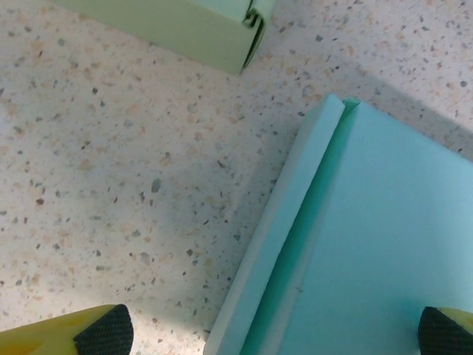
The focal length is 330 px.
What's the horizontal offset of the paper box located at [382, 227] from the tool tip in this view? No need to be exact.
right 3 cm
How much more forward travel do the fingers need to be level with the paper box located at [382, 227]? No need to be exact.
2 cm
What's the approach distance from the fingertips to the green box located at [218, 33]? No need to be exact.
5 cm
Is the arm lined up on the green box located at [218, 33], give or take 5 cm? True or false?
false
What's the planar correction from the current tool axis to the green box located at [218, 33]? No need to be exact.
left 2 cm and up 7 cm
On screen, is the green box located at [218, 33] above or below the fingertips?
above
